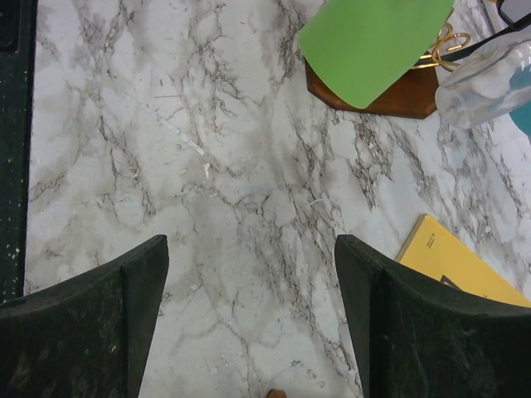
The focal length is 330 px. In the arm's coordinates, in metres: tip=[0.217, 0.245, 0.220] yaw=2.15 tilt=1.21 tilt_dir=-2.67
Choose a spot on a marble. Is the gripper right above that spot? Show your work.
Marble: pixel (179, 126)
Going straight down, the gripper lands at: (205, 277)
Offset right in the image ≈ -0.038 m
Offset up in the image ≈ 0.170 m
Image right, in the arm's axes = (cos(yaw), sin(yaw)) = (cos(2.15), sin(2.15)) = (-0.547, 0.837)
Image up, in the arm's axes = (-sin(yaw), cos(yaw)) = (-0.837, -0.547)
Move = offset right × image right + offset up × image up = -0.038 × (-0.547, 0.837) + 0.170 × (-0.837, -0.547) = (-0.122, -0.125) m
Goal = tip + move = (0.217, 0.245) + (-0.122, -0.125) = (0.095, 0.120) m
Distance to move = √((-0.122)² + (-0.125)²) = 0.175 m
Lined up (within 0.02 m)? 0.175 ≥ 0.02, so no
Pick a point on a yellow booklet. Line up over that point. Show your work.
Yellow booklet: pixel (432, 250)
Going straight down, the gripper lands at: (205, 277)
Offset right in the image ≈ 0.274 m
Offset up in the image ≈ 0.033 m
Image right, in the arm's axes = (cos(yaw), sin(yaw)) = (cos(2.15), sin(2.15)) = (-0.547, 0.837)
Image up, in the arm's axes = (-sin(yaw), cos(yaw)) = (-0.837, -0.547)
Move = offset right × image right + offset up × image up = 0.274 × (-0.547, 0.837) + 0.033 × (-0.837, -0.547) = (-0.177, 0.211) m
Goal = tip + move = (0.217, 0.245) + (-0.177, 0.211) = (0.040, 0.456) m
Distance to move = √((-0.177)² + 0.211²) = 0.275 m
Already lined up (within 0.02 m)? 0.275 ≥ 0.02, so no
